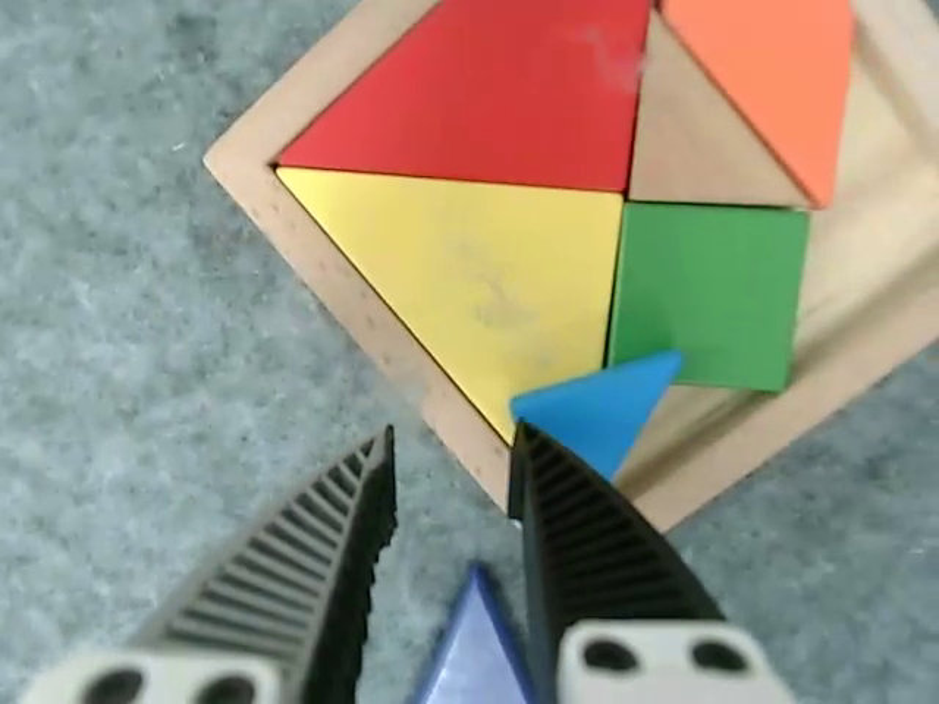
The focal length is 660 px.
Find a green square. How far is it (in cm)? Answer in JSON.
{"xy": [709, 294], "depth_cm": 13.1}
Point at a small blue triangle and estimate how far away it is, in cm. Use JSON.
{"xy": [602, 411], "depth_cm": 13.2}
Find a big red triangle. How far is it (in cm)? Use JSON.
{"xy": [484, 88], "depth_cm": 12.6}
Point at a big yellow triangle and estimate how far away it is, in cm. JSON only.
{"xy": [470, 272], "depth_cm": 13.3}
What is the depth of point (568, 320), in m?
0.134
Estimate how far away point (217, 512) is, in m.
0.157
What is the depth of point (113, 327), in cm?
15.0
